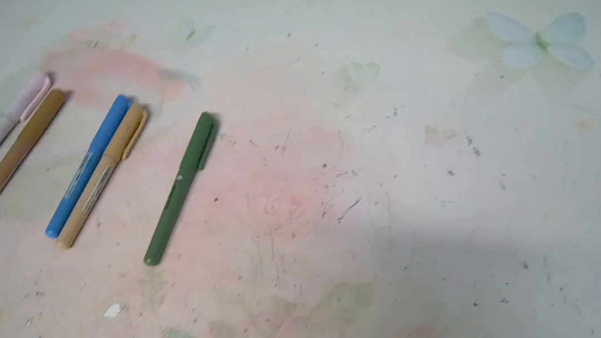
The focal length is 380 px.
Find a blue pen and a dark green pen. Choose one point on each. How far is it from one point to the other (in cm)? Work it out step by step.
Blue pen: at (123, 101), depth ≈ 35.7 cm
Dark green pen: at (205, 132), depth ≈ 34.2 cm
Gap in the image plane ≈ 8.9 cm
Depth gap = 35.7 − 34.2 = 1.5 cm
Total distance = √(gap in the image plane² + depth gap²) = √(8.9² + 1.5²) = 9.0 cm
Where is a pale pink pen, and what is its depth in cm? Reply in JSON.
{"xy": [26, 101], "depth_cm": 36.7}
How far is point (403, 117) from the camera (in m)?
0.35
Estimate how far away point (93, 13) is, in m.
0.44
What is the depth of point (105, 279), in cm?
28.9
